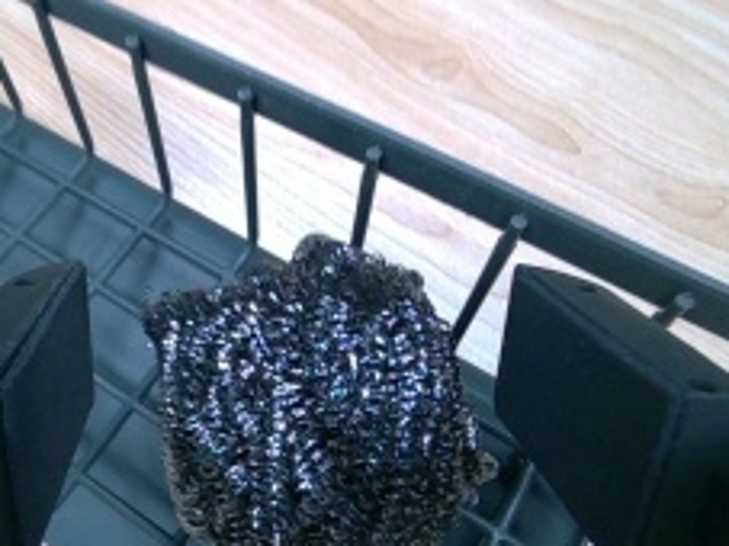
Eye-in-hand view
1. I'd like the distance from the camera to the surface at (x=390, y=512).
11.4 centimetres.
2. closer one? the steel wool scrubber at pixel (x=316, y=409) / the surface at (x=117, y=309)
The steel wool scrubber at pixel (x=316, y=409).
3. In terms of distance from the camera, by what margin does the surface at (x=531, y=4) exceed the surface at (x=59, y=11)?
15.2 centimetres.
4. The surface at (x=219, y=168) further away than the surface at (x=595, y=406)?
Yes.
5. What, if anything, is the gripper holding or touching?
The gripper does not appear to be holding anything, as its jaws are open on either side of a metallic scouring pad.
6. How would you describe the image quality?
Brightly lit but somewhat blurry and low in resolution.
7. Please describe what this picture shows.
A shiny, dark metallic scouring pad sits in a dark wire basket on a light wood-grain surface, between two black gripper jaws.
